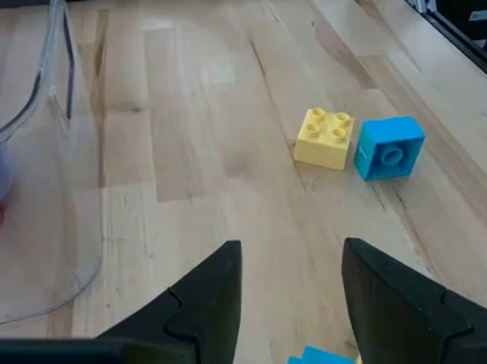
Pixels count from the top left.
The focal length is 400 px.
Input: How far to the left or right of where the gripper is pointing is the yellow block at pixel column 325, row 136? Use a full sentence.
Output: To be in line with the yellow block at pixel column 325, row 136, the fingertips should slide 3.1 cm right.
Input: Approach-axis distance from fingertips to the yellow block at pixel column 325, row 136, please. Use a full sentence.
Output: The fingertips would come level with the yellow block at pixel column 325, row 136 after a forward move of 14.4 cm.
